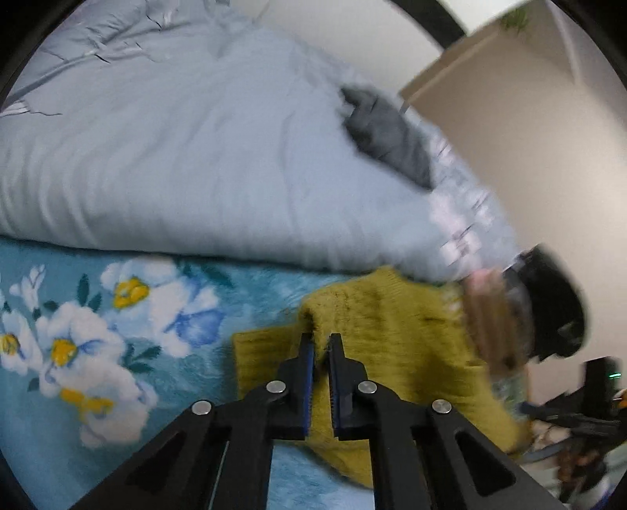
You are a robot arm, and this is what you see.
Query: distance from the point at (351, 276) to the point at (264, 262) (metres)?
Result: Roughly 0.102 metres.
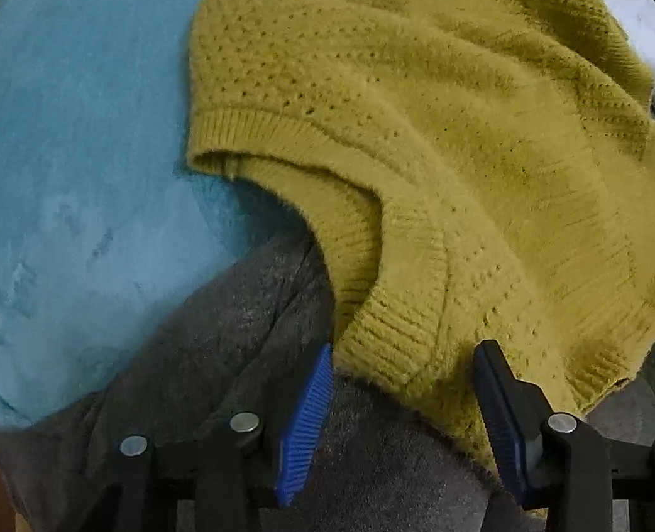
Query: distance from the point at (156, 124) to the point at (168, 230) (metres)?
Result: Roughly 0.073 metres.
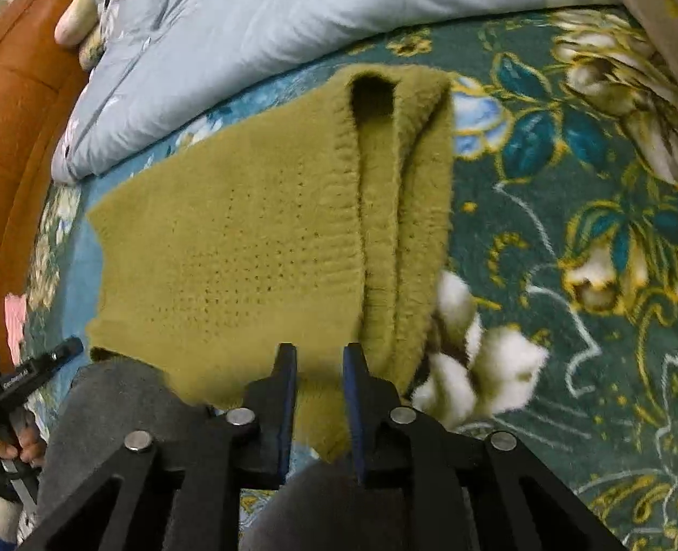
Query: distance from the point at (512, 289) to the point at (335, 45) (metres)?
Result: Roughly 0.269 metres.
